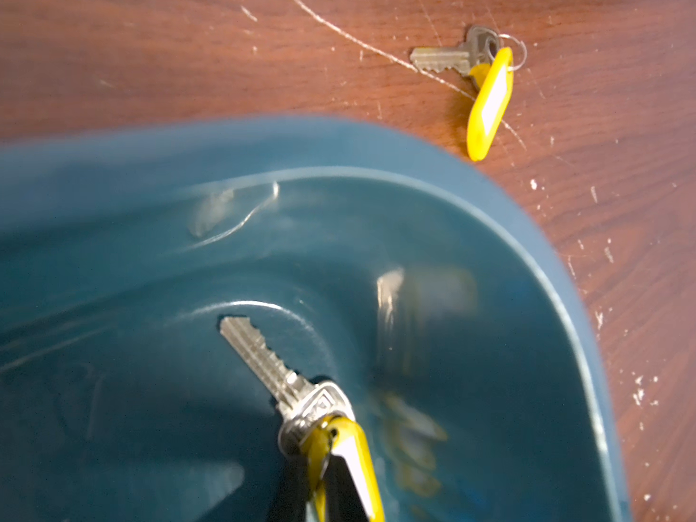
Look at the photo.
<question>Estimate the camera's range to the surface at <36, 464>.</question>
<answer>59 millimeters.</answer>
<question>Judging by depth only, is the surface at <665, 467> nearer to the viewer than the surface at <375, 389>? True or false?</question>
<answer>False.</answer>
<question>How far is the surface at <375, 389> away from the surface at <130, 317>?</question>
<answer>72 millimeters.</answer>
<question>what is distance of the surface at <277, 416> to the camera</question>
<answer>89 millimeters.</answer>
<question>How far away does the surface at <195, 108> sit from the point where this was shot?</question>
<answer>80 millimeters.</answer>
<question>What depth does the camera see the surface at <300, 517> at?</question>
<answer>67 millimeters.</answer>
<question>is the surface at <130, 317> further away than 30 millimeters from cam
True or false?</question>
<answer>True.</answer>
